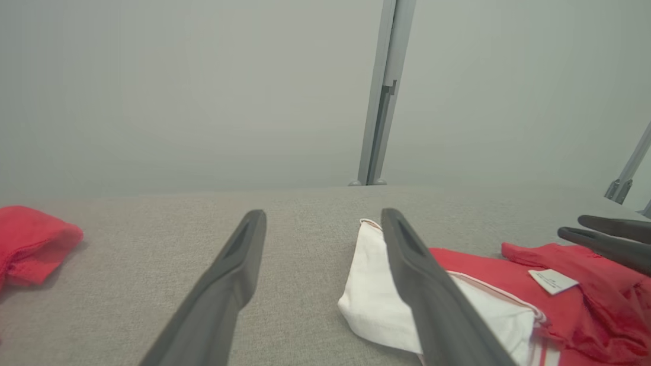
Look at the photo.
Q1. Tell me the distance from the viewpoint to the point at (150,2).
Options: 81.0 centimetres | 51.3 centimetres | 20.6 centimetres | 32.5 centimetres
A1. 51.3 centimetres

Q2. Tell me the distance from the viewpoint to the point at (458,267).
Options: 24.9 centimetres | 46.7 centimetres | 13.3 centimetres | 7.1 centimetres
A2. 24.9 centimetres

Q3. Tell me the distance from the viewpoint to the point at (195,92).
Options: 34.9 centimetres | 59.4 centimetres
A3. 59.4 centimetres

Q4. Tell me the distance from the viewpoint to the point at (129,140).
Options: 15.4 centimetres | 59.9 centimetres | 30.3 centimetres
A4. 59.9 centimetres

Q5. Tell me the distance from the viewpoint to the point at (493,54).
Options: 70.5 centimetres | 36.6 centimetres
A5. 70.5 centimetres

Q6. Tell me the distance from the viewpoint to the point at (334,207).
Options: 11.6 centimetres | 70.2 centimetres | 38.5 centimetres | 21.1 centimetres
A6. 38.5 centimetres

